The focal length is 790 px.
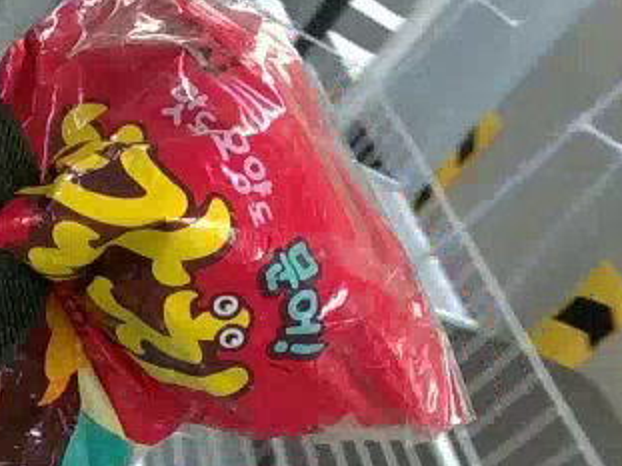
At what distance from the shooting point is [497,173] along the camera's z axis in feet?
6.707

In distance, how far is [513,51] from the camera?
2.160 meters

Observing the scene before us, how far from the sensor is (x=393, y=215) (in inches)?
81.88

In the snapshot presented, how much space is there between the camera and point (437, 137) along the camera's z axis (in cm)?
231.6

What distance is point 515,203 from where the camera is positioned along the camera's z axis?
1954mm

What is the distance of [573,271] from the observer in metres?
1.745

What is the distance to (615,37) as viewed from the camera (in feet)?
6.153

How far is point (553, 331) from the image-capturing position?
1.745 m
